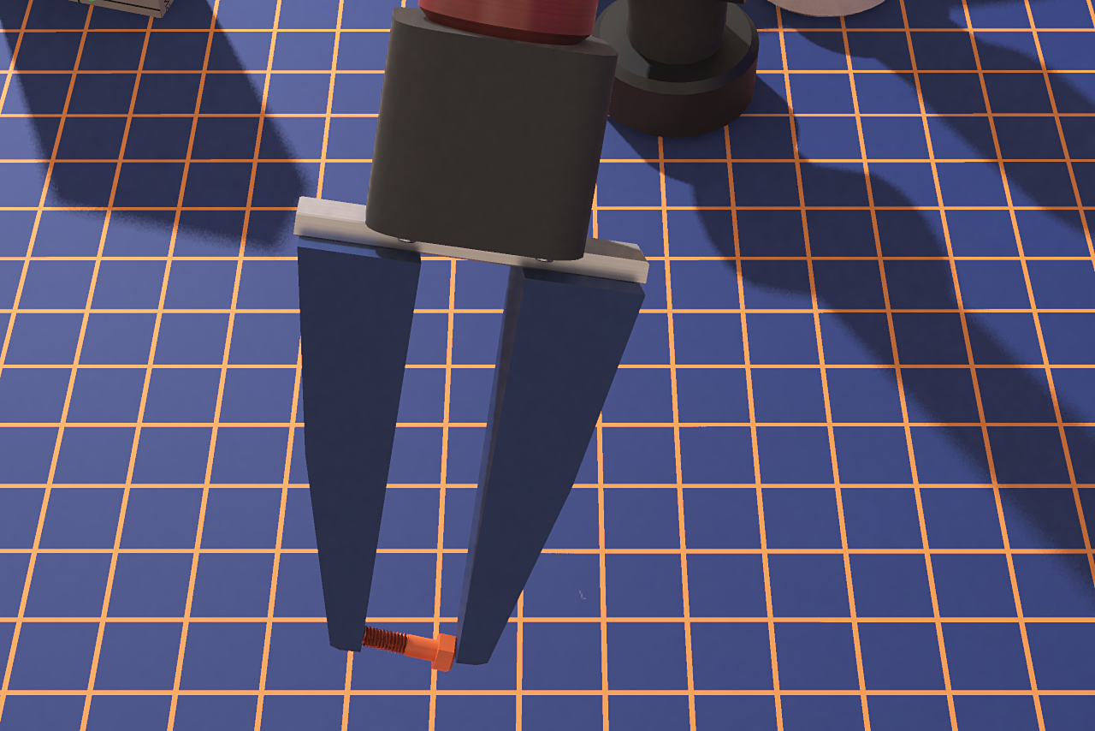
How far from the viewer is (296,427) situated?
2.606ft

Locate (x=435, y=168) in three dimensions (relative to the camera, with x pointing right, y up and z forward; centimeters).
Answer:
(-2.7, 4.7, 44.7)

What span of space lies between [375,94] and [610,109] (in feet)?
0.39

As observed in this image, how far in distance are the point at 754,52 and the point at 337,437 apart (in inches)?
19.15

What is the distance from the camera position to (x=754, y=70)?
0.91m

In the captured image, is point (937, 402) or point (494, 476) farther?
point (937, 402)

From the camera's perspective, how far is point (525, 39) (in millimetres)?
445

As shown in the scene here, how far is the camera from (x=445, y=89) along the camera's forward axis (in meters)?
0.44

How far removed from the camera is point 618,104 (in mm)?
905

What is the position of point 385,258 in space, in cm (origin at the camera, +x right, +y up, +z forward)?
(-3.9, 2.6, 45.5)

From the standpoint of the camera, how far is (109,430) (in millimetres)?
793

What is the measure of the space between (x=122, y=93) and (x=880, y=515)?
17.12 inches

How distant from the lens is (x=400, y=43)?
44.3cm

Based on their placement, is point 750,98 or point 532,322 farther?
point 750,98

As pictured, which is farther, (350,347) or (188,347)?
(188,347)

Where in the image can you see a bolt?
(414, 646)

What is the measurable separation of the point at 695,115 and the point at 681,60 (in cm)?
2.7

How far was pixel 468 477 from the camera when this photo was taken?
2.548 ft
